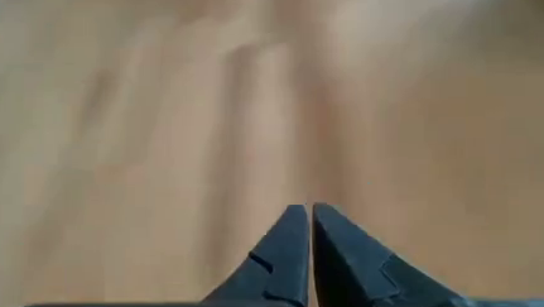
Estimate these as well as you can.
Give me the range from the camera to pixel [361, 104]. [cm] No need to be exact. about 30 centimeters
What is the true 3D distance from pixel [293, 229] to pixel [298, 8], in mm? about 325 millimeters
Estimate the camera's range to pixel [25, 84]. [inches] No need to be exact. about 13 inches
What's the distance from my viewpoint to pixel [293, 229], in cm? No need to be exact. about 9 centimeters
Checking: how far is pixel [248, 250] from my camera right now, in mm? about 229 millimeters
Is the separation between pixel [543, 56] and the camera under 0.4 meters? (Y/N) Y
